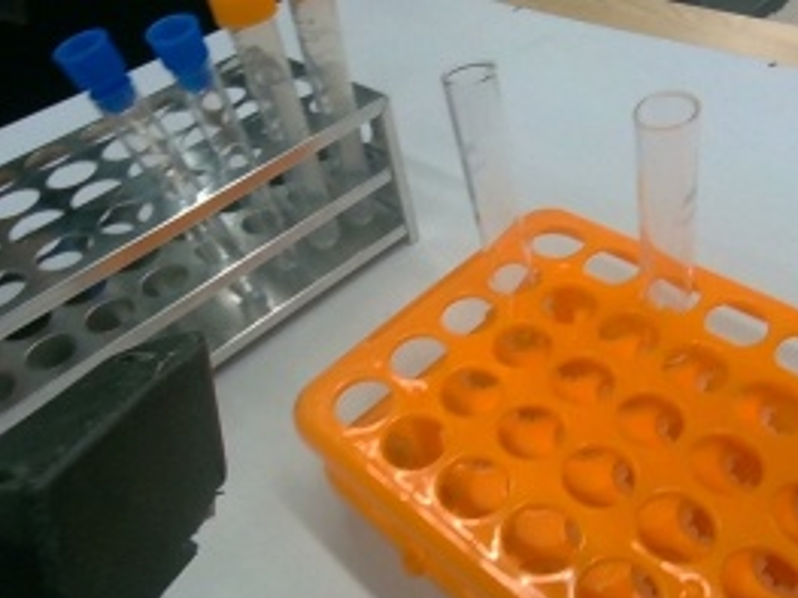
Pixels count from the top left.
> distance camera the metal rack at 10,280
Answer in inches.
8.6 in
> How wide does the hand have to open to take the tube at 669,113 in inches?
0.6 in
